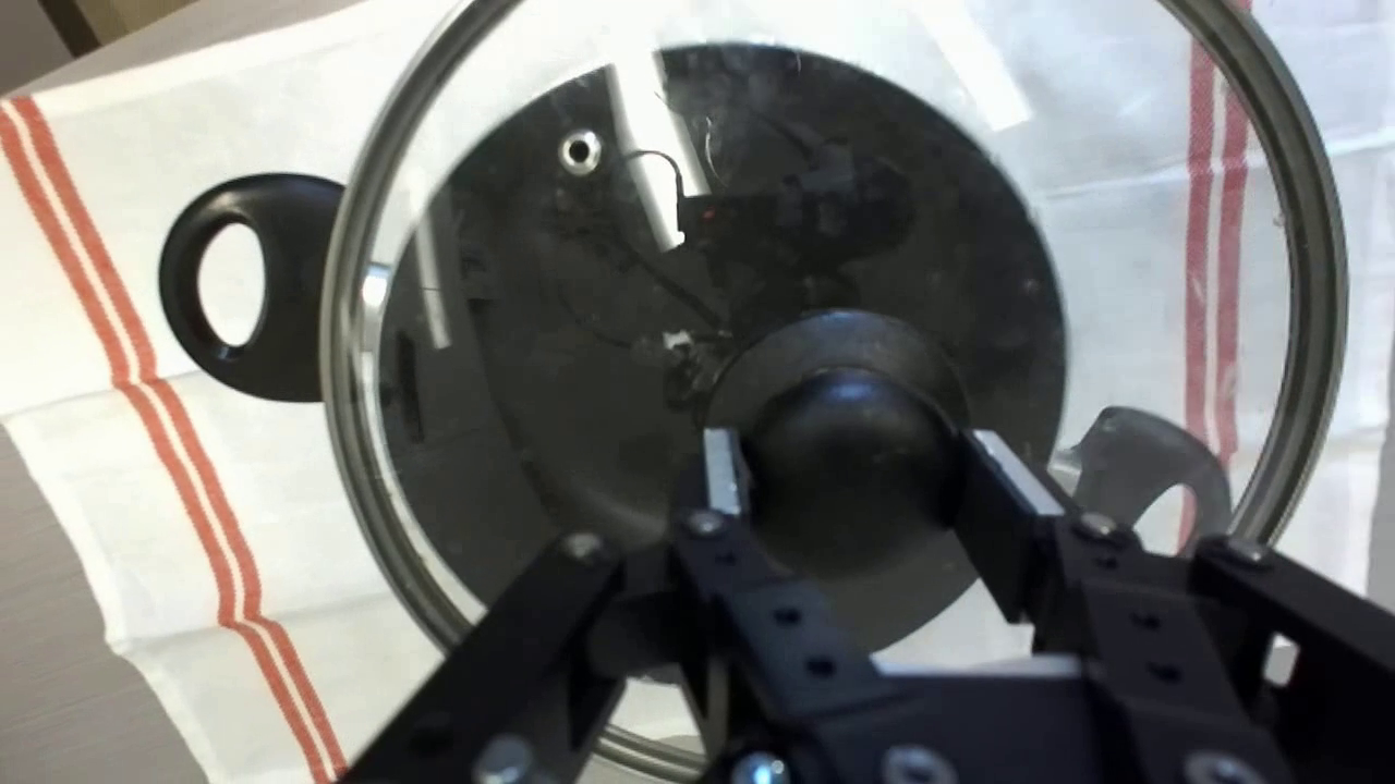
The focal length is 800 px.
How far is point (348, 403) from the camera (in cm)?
21.3
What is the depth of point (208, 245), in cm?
26.8
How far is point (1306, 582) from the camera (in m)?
0.112
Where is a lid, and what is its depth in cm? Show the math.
Location: (704, 199)
Endpoints: (324, 332), (1343, 332)
Span in the image = 1343 - 324 = 1019 px
Actual span ≈ 24.6 cm
Depth = focal length × actual span / span in the image = 800 × 24.6 / 1019 = 19.3 cm
